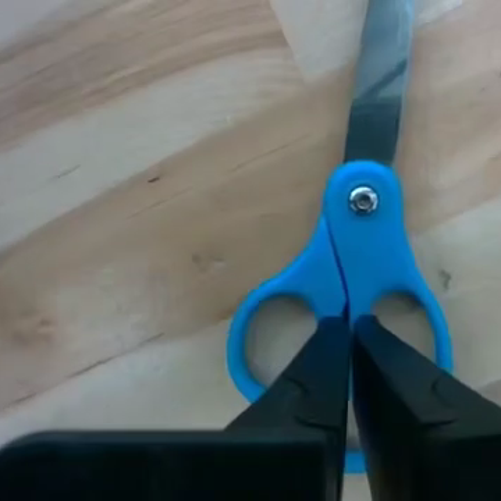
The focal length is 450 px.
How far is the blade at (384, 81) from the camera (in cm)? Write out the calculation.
Actual size ≈ 1.0 cm
Opposite edges: (355, 77), (405, 84)
Size in pixels = √((405 - 355)² + (84 - 77)²) = 50 px
Distance = focal length · actual size / size in pixels = 450 · 1.0 / 50 = 9.0 cm
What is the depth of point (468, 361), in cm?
10.1
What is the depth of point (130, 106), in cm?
10.0
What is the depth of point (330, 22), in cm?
9.0
